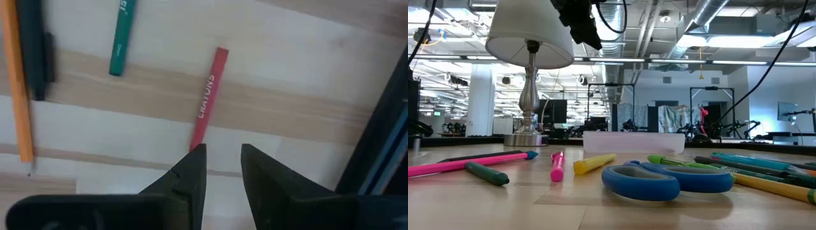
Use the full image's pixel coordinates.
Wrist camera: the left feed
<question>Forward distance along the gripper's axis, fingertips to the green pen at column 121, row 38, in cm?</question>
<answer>About 3.8 cm.</answer>
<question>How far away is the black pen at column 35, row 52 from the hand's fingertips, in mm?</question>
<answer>About 125 mm.</answer>
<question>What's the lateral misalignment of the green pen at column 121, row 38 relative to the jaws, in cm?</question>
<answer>6.1 cm left.</answer>
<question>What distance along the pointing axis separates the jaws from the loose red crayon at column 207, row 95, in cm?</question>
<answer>About 4.9 cm.</answer>
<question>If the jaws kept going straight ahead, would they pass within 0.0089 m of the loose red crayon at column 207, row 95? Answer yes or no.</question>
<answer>No.</answer>
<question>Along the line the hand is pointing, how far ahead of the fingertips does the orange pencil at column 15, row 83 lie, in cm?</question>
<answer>About 3.1 cm.</answer>
